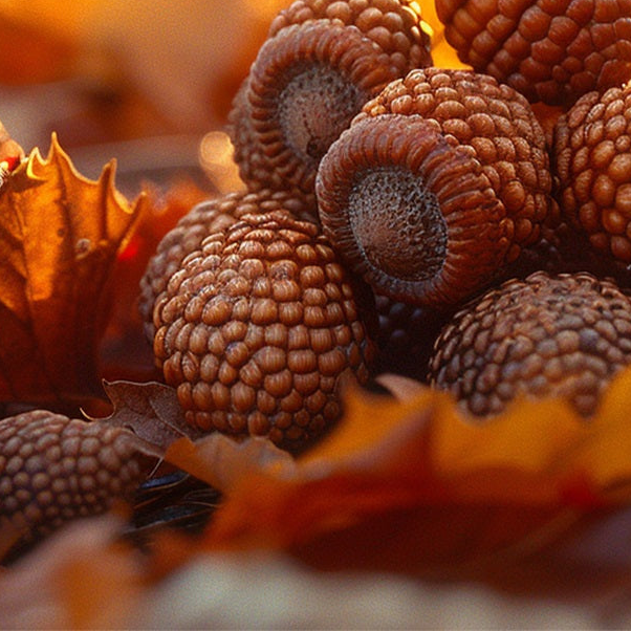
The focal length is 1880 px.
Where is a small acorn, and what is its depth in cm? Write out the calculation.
Location: (436, 187)
Edges: (361, 278), (515, 92)
Size in the image = sqrt((515 - 361)^2 + (278 - 92)^2) = 241 px
Actual size: about 2.2 cm
Distance = focal length * actual size / size in the image = 1880 * 2.2 / 241 = 17.2 cm
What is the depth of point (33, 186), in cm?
19.1
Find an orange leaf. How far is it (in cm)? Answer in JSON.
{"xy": [22, 300], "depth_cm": 19.5}
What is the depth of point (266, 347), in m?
0.175
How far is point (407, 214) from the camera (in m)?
0.174
